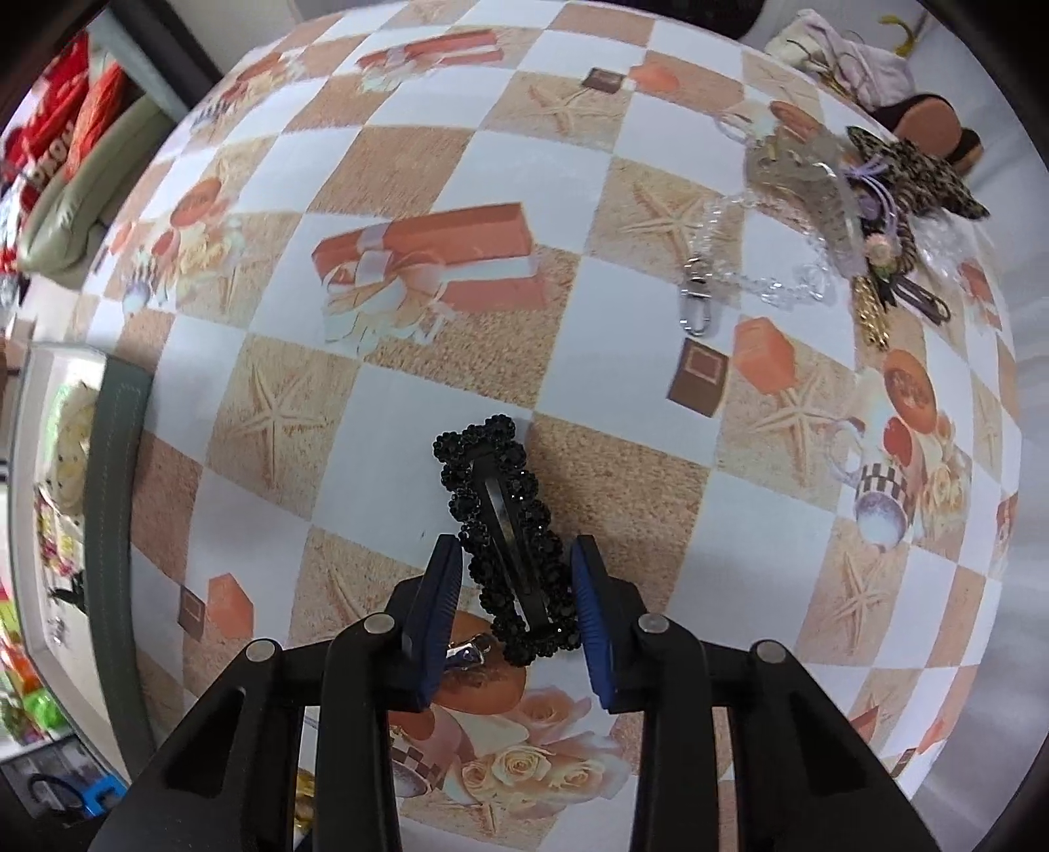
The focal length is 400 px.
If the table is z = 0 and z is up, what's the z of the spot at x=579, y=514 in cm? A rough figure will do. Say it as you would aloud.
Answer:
zero centimetres
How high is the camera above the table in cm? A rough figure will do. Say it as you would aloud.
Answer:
thirteen centimetres
